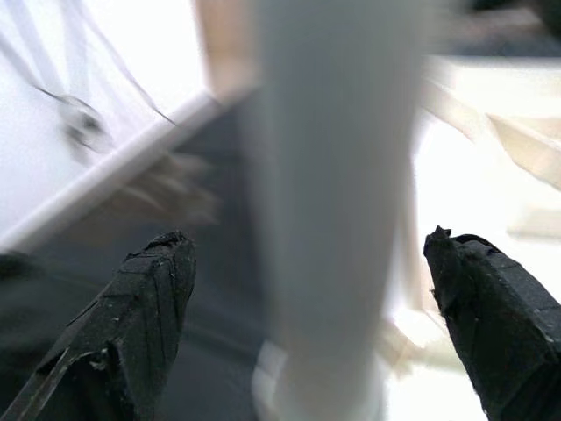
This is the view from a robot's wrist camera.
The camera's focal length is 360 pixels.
Depth comparison between the surface at (475, 166) and the surface at (124, 368): which is farther?
Answer: the surface at (475, 166)
Which of the surface at (549, 169) or the surface at (145, 331) is the shorter distance from the camera?
Answer: the surface at (145, 331)
Determine whether the surface at (152, 328) is located at a distance greater than 1 inch from the camera. Return a boolean.
Answer: true
Now determine: the surface at (138, 328) or the surface at (533, 168), which is farther from the camera?
Answer: the surface at (533, 168)
The surface at (138, 328) to the surface at (124, 368), how far?
Answer: 0.3 inches
